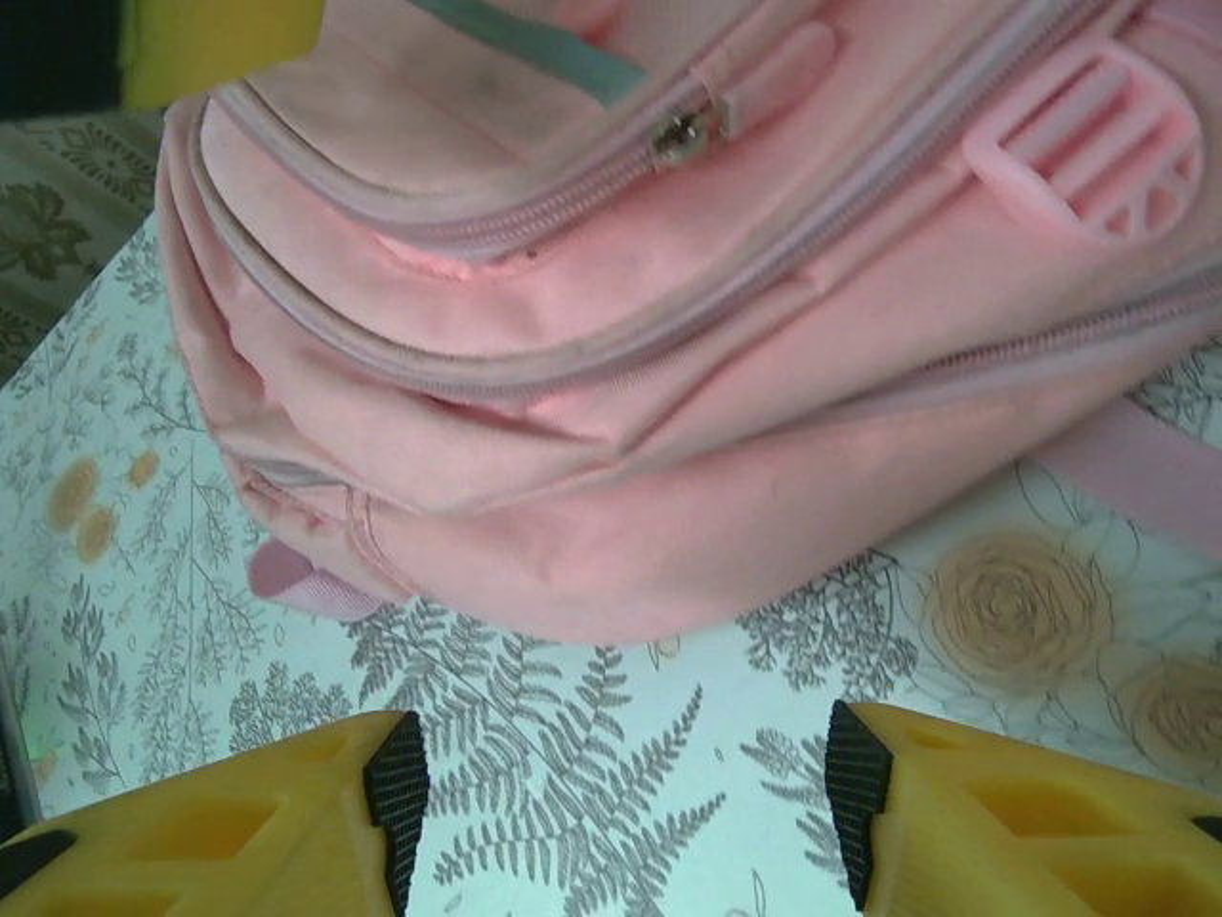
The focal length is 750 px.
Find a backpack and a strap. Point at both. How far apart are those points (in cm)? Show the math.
Backpack: pixel (592, 316), depth ~ 15.4 cm
Strap: pixel (1127, 457), depth ~ 18.4 cm
Difference in the image plane ~ 13.5 cm
Depth difference = 18.4 - 15.4 = 3.0 cm
Distance = sqrt(difference in the image plane**2 + depth difference**2) = sqrt(13.5**2 + 3.0**2) = 13.8 cm
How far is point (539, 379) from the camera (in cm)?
15.5
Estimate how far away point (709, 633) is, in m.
0.214
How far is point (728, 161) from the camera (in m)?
0.148
